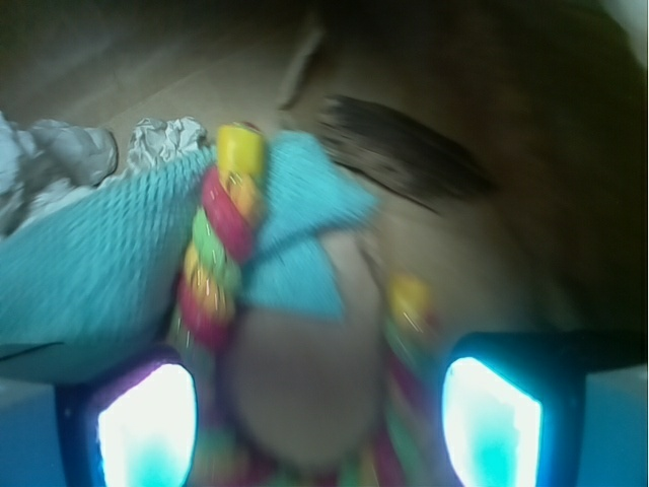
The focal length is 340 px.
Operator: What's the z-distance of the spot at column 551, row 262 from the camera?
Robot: 12 centimeters.
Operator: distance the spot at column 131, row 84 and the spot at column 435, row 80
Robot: 11 centimeters.
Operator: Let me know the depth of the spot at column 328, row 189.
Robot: 11 centimeters.
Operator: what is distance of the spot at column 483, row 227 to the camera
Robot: 13 centimeters.
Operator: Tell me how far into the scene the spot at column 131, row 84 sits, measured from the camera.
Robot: 11 centimeters.
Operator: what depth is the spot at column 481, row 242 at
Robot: 13 centimeters.
